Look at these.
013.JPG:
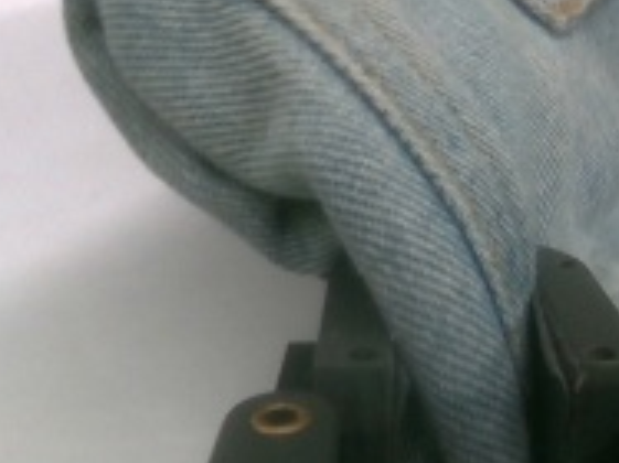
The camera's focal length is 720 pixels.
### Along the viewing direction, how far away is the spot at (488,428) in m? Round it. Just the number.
0.08

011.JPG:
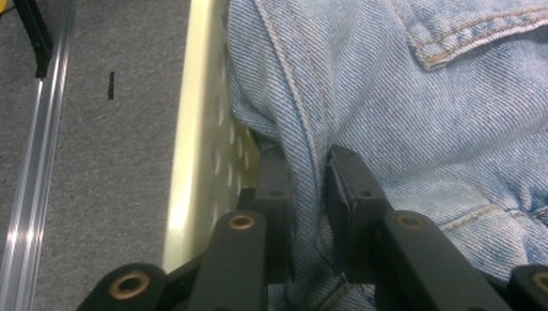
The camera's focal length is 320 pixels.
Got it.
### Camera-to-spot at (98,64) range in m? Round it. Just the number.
0.98

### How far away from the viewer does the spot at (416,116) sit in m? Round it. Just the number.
0.09

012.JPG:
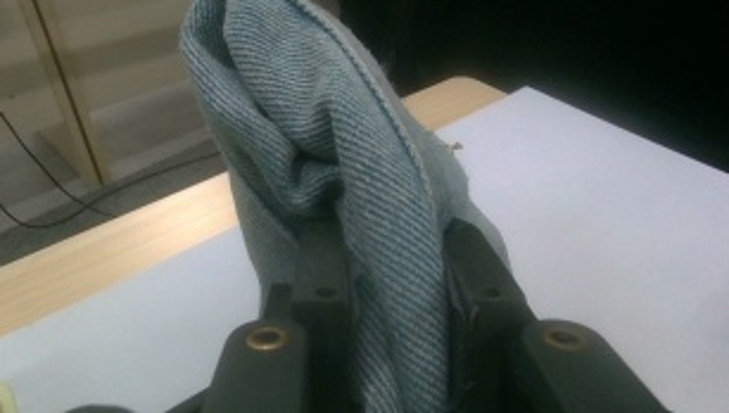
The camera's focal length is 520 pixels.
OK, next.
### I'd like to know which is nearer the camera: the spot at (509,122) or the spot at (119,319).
spot at (119,319)

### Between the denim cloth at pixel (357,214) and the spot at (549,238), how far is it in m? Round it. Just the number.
0.40

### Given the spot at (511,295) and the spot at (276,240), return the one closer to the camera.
spot at (511,295)

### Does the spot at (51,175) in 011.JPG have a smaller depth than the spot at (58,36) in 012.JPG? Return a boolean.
True

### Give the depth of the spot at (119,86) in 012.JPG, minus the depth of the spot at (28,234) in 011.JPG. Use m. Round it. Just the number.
0.59

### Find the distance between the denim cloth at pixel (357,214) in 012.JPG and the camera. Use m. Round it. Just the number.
0.09

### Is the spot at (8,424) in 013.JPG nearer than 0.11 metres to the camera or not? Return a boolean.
False

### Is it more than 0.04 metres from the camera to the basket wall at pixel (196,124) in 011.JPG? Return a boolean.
True

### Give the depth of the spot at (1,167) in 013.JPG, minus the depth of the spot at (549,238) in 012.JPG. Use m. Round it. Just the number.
-0.29

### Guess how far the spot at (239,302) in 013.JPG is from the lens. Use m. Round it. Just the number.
0.16

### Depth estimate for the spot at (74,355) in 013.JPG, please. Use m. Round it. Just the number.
0.14

